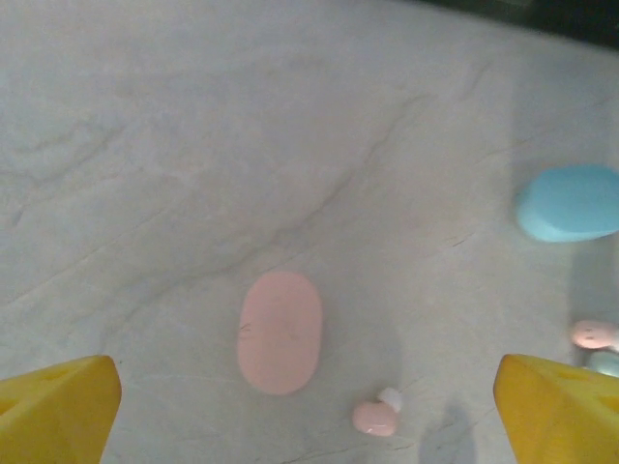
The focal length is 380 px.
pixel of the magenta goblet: No magenta goblet visible.
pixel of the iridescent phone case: Not in view.
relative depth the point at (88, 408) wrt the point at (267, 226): -0.143 meters.
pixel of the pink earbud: (376, 416)
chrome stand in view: False.
